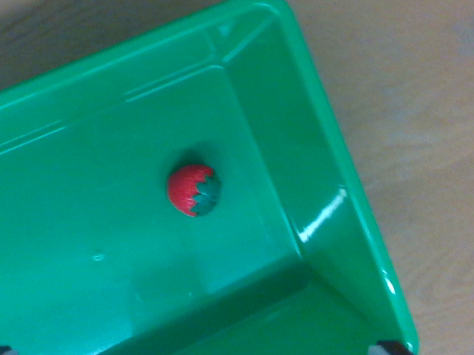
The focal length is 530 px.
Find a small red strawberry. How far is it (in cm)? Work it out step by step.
Pixel: (194, 190)
Endpoints: (167, 190), (219, 190)
Size in the image = 219 − 167 = 52 px
True size ≈ 2.9 cm
Depth = focal length × true size / size in the image = 530 × 2.9 / 52 = 29.6 cm
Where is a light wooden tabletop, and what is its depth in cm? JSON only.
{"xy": [404, 42], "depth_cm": 31.1}
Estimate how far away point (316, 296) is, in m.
0.306
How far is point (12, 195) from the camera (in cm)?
30.5
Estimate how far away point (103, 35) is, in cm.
30.6
